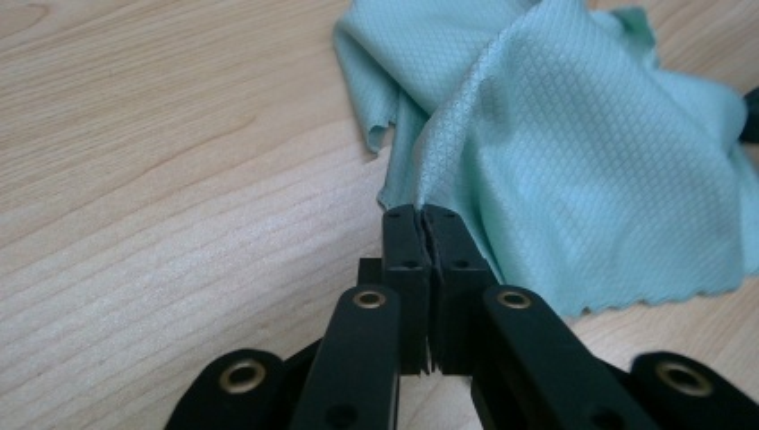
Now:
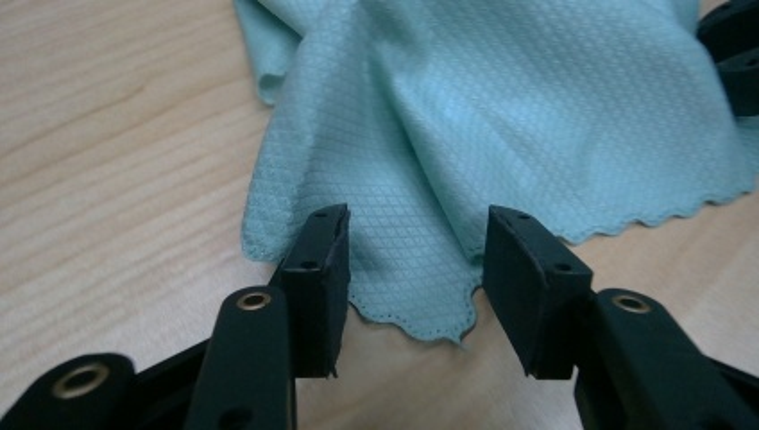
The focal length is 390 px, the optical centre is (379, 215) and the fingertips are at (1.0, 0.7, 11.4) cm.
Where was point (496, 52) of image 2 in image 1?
[570, 144]
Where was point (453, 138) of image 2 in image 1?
[524, 215]
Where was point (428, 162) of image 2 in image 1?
[497, 234]
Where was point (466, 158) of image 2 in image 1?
[531, 234]
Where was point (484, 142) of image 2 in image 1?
[545, 220]
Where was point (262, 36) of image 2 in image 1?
[366, 82]
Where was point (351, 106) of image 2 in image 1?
[455, 173]
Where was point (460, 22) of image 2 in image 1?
[547, 113]
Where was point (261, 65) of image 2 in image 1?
[371, 116]
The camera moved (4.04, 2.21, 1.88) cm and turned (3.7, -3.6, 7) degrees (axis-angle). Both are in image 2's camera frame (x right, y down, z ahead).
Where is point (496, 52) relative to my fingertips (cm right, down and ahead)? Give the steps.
Match in image 1: (570, 144)
Lens distortion: small
With the camera's turn undone = (570, 144) rotated by (-3.7, 3.6, -7) degrees = (590, 143)
Shift in x = 590 - 496 = 94 px
Pixels from centre = 590 - 379 = 211 px
Depth = (focal length * move right - pixels from centre * move ahead) / shift = (390 * 4.04 - 211 * 1.88) / 94 = (1575.6 - 396.68) / 94 = 1178.92 / 94 = 12.5 cm
Right of the camera = (x - centre x) * depth / focal length = (496 - 379) * 12.5 / 390 = 3.8 cm
Down from the camera = (y - centre y) * depth / focal length = (52 - 215) * 12.5 / 390 = -5.2 cm
Offset = (right, down, depth) - fingertips = (3.8, -5.2, 12.5) - (1.0, 0.7, 11.4) = (2.8, -5.9, 1.1) cm
Between the fingers? no
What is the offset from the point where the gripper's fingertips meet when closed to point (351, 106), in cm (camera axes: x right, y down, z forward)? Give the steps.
Match in image 1: (455, 173)
Lens distortion: small
With the camera's turn undone = (455, 173) rotated by (-3.7, 3.6, -7) degrees = (476, 187)
Shift in x = 476 - 351 = 125 px
Pixels from centre = 476 - 379 = 97 px
Depth = (focal length * move right - pixels from centre * move ahead) / shift = (390 * 4.04 - 97 * 1.88) / 125 = (1575.6 - 182.36) / 125 = 1393.24 / 125 = 11.1 cm
Right of the camera = (x - centre x) * depth / focal length = (351 - 379) * 11.1 / 390 = -0.8 cm
Down from the camera = (y - centre y) * depth / focal length = (106 - 215) * 11.1 / 390 = -3.1 cm
Offset = (right, down, depth) - fingertips = (-0.8, -3.1, 11.1) - (1.0, 0.7, 11.4) = (-1.8, -3.8, -0.3) cm
Between the fingers? no
